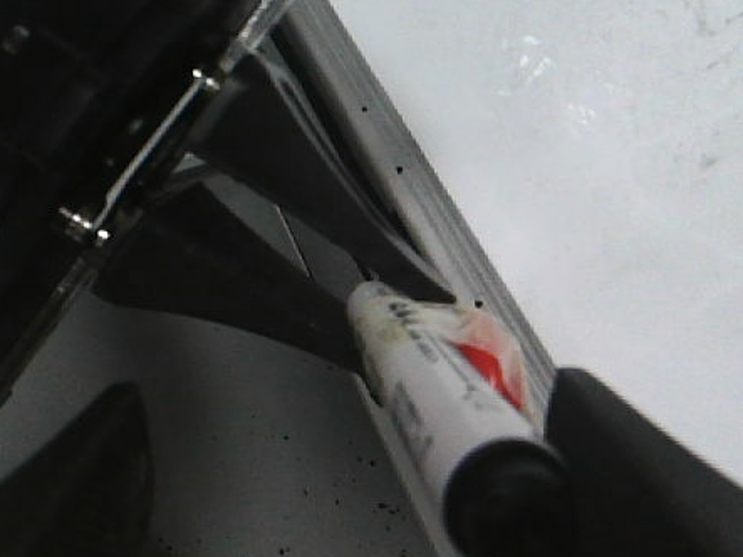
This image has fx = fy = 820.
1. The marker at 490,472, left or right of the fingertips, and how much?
right by 1.5 cm
